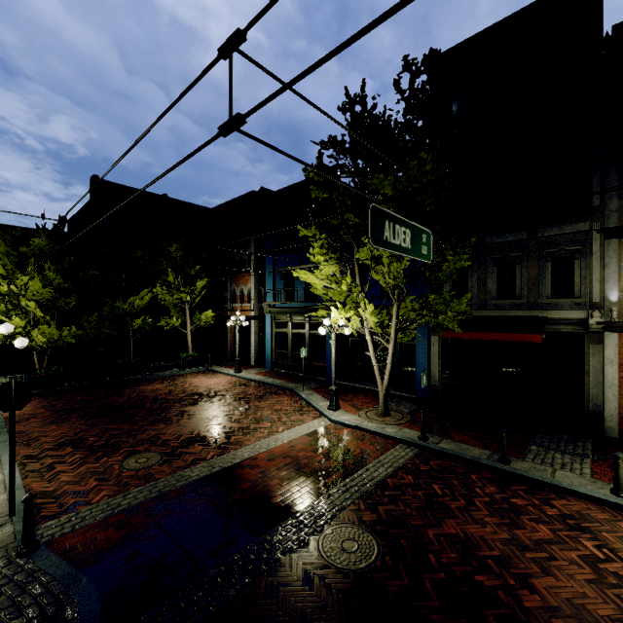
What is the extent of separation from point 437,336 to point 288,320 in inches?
347

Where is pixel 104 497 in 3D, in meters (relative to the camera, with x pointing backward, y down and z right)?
(-6.41, 3.83, -4.25)

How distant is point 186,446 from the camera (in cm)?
886

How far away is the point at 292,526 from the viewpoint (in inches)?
219

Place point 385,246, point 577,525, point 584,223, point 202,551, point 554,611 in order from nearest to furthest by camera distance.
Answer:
point 385,246 → point 554,611 → point 202,551 → point 577,525 → point 584,223

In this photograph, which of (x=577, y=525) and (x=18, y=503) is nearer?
(x=577, y=525)

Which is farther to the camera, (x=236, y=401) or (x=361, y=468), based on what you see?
(x=236, y=401)

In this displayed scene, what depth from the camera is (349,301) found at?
10227 millimetres

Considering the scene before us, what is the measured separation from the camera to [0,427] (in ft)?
32.3

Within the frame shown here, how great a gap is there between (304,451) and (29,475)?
6.51 metres

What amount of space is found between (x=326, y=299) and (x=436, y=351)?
5.11 metres

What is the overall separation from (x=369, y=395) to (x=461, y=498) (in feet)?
24.2

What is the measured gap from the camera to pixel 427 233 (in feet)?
15.0

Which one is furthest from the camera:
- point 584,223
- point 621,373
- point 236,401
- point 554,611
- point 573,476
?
point 236,401

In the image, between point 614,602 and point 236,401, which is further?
point 236,401

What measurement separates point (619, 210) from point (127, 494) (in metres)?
15.2

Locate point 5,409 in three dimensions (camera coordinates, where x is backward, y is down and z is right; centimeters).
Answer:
(-555, 174, -546)

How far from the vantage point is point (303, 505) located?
6133 mm

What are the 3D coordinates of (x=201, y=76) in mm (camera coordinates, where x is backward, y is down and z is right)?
(-2381, -1797, -837)

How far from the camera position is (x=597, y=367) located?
9.70 meters

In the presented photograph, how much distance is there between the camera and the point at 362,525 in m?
5.59

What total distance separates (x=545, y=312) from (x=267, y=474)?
1011 centimetres

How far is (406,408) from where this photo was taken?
1187 centimetres
